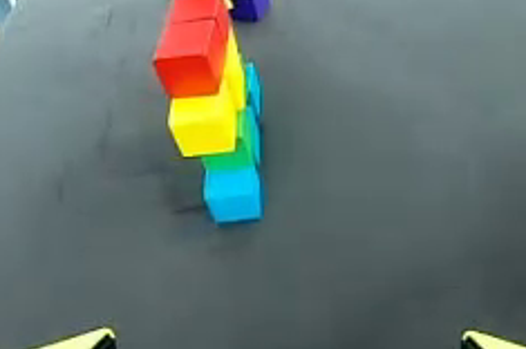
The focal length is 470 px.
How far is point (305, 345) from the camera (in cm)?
25.7
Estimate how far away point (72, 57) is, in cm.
45.3
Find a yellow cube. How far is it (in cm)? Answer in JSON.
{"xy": [202, 121], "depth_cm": 24.9}
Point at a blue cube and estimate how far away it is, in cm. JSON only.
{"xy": [231, 191], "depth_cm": 28.9}
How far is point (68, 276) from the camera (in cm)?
30.3
